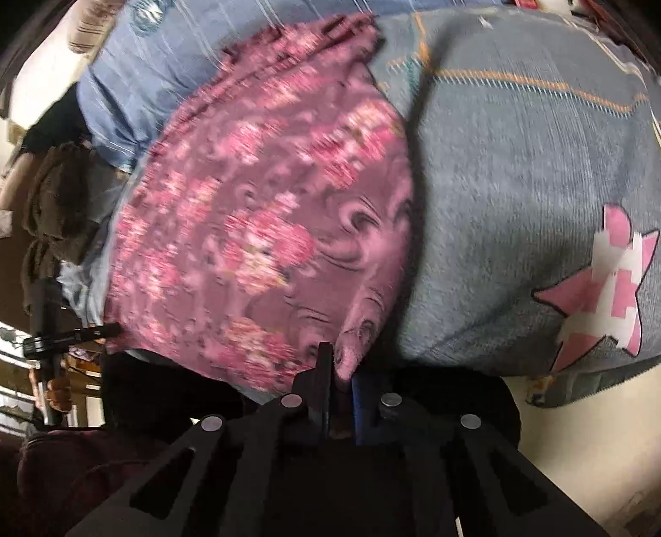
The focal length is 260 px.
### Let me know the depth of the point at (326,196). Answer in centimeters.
14.2 cm.

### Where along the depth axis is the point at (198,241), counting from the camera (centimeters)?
19.3 cm.

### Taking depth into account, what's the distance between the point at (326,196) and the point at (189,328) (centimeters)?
14.7 cm.

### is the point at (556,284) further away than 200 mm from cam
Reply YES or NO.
NO.

